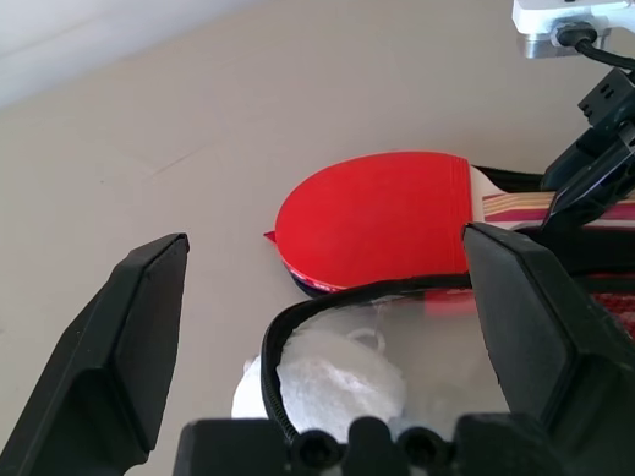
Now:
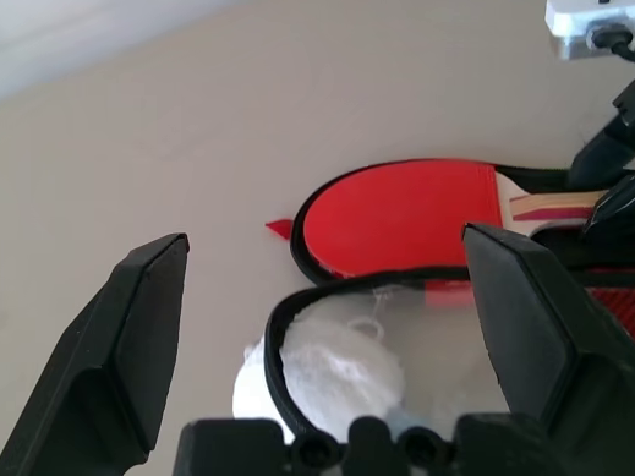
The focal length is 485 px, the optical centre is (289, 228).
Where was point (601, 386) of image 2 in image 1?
on the gripper
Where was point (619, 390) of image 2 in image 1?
on the gripper
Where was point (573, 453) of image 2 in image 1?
on the gripper
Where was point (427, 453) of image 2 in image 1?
on the gripper
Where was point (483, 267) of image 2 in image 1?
on the gripper
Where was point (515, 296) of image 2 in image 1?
on the gripper
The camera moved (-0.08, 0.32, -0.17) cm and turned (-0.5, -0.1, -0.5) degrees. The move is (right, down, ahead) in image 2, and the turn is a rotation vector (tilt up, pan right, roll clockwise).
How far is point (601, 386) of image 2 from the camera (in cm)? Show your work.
Match in image 1: it moves with the camera, so can't triangulate
Depth by eye ~ 7.5 cm
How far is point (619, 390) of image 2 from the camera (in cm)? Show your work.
Match in image 1: it moves with the camera, so can't triangulate
Depth by eye ~ 7.2 cm
